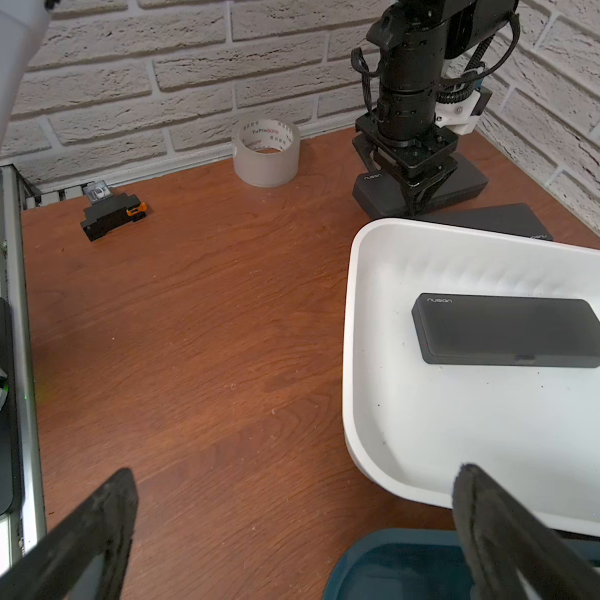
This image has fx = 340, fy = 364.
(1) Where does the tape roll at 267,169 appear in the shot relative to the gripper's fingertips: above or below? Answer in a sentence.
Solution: In the shot, the tape roll at 267,169 is above the gripper's fingertips.
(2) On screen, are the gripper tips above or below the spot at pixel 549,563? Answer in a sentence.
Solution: The gripper tips appear above the spot at pixel 549,563 in the shot.
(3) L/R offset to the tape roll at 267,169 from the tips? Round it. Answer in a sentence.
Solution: The arm's lateral step to align the jaws with the tape roll at 267,169 is 5 cm to the left.
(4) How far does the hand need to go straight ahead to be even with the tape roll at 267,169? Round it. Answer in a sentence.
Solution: The gripper's remaining advance to be level with the tape roll at 267,169 is 42 cm.
